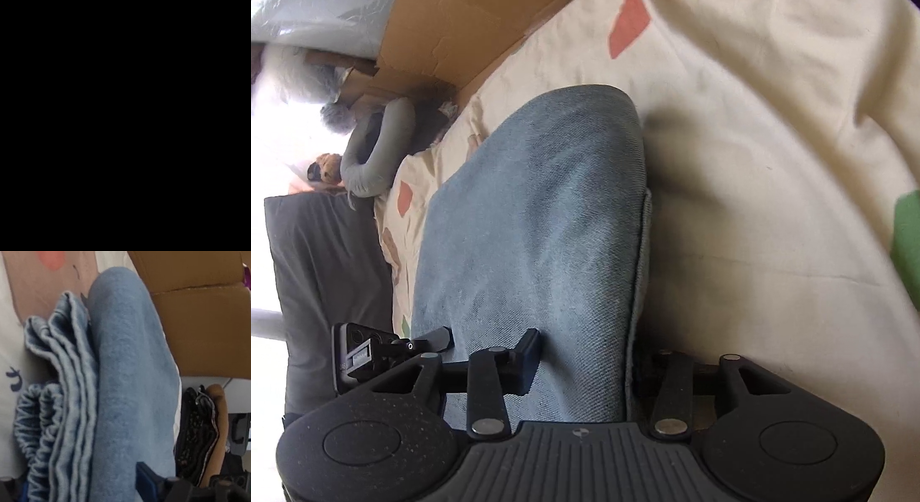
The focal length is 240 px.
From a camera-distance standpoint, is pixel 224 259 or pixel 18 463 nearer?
pixel 18 463

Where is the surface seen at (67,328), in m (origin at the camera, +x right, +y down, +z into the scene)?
(-0.035, -0.030, 0.140)

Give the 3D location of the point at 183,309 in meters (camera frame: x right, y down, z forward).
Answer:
(0.121, -0.139, 0.465)

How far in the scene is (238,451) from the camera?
963mm

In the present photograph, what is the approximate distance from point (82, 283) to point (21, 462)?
16.0 centimetres

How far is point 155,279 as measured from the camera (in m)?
0.438

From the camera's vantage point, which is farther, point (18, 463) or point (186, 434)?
point (186, 434)

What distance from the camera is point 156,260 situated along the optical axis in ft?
1.350

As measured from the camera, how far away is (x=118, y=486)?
0.333 ft

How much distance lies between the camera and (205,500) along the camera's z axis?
8.3 centimetres

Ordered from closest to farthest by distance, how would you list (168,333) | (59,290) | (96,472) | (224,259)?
(96,472), (59,290), (224,259), (168,333)

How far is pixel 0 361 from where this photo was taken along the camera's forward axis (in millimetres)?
119

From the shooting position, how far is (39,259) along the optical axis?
6.04 inches

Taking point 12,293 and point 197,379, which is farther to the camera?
point 197,379

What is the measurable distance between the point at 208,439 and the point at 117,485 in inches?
16.07

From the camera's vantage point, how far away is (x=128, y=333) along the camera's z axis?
5.02 inches

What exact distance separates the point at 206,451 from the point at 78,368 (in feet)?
1.326

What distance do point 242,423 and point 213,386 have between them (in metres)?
0.515

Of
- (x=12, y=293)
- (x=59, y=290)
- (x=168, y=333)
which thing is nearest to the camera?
(x=12, y=293)

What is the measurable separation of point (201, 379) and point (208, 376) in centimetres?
2.8

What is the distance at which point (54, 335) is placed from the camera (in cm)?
13.2

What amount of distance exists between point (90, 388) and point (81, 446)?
0.094 feet

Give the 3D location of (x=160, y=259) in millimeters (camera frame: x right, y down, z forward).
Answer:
(72, -223, 408)
